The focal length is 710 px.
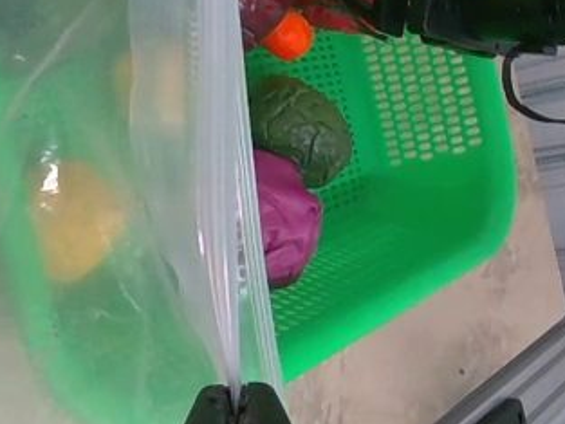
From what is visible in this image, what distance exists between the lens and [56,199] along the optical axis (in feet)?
1.120

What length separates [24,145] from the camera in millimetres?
337

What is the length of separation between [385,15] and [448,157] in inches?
5.84

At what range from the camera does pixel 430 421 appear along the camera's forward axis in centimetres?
57.1

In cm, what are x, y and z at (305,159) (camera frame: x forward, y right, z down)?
(42.0, 1.3, -3.1)

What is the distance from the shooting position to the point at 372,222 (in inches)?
19.63

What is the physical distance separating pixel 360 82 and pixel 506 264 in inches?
10.28

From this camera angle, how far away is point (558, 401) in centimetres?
72.7

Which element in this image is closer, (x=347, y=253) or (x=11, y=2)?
(x=11, y=2)

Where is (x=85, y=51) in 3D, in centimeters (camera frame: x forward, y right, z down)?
(36.3, -10.5, -8.5)

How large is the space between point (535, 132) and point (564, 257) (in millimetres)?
144

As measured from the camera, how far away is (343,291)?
39.0 centimetres

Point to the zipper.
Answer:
(199, 105)

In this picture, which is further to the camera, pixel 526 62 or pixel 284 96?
pixel 526 62

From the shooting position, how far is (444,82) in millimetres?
505

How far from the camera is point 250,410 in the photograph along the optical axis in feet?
0.283

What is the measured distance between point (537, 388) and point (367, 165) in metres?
0.316

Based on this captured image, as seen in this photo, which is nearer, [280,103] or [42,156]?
[42,156]
